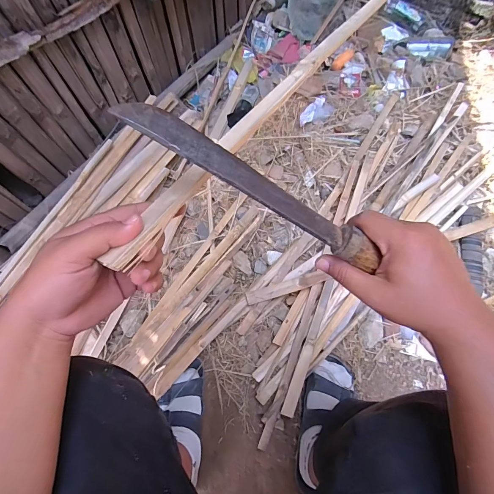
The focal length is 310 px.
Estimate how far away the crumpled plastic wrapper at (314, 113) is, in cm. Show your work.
Endpoints: (300, 126), (327, 103)
Real size ≈ 11.1 cm
Size in pixels = √((327 − 300)² + (126 − 103)²) = 35 px
Depth = focal length × real size ÷ size in pixels = 310 × 11.1 ÷ 35 = 98.3 cm
